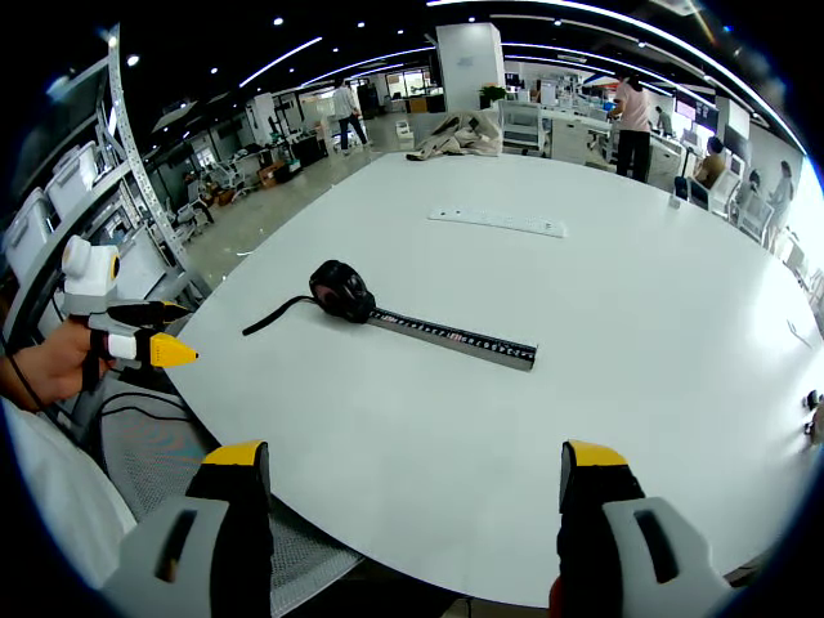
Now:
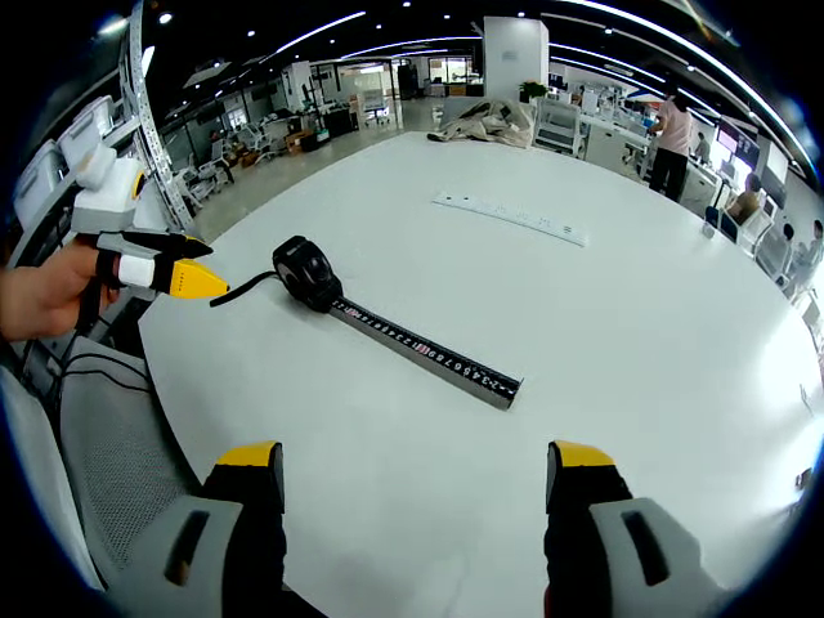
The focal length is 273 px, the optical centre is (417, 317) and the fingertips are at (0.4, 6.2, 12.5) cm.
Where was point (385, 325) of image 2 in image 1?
[420, 324]
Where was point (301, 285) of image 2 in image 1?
[342, 301]
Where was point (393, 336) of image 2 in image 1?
[429, 332]
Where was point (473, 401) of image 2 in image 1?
[499, 369]
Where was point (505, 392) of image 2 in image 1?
[526, 356]
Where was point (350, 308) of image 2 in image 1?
[386, 315]
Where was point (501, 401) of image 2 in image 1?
[524, 364]
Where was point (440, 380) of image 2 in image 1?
[472, 358]
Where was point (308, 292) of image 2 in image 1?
[348, 307]
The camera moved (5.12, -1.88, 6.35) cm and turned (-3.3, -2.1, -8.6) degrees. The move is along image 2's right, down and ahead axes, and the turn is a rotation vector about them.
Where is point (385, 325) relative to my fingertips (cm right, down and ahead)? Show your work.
In image 1: (420, 324)
Lens distortion: small
Corrected for the turn = (420, 324) rotated by (3.3, 2.1, 8.6) degrees = (430, 309)
Shift in x = 430 - 385 = 45 px
Pixels from centre = 430 - 417 = 13 px
Depth = (focal length * move right - pixels from centre * move ahead) / shift = (273 * 5.12 - 13 * 6.35) / 45 = (1397.76 - 82.55) / 45 = 1315.21 / 45 = 29.2 cm
Right of the camera = (x - centre x) * depth / focal length = (385 - 417) * 29.2 / 273 = -3.4 cm
Down from the camera = (y - centre y) * depth / focal length = (325 - 317) * 29.2 / 273 = 0.9 cm
From the fingertips = (right, down, depth) - fingertips = (-3.4, 0.9, 29.2) - (0.4, 6.2, 12.5) = (-3.8, -5.3, 16.7) cm
Between the fingers? no
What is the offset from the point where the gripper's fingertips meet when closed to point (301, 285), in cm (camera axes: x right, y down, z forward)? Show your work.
In image 1: (342, 301)
Lens distortion: too large to triangulate
Estimated depth ~ 29.9 cm
Right of the camera ~ -13.5 cm
Down from the camera ~ -3.8 cm
From the fingertips = (right, down, depth) - fingertips = (-13.5, -3.8, 29.9) - (0.4, 6.2, 12.5) = (-13.9, -10.0, 17.4) cm
Between the fingers? no
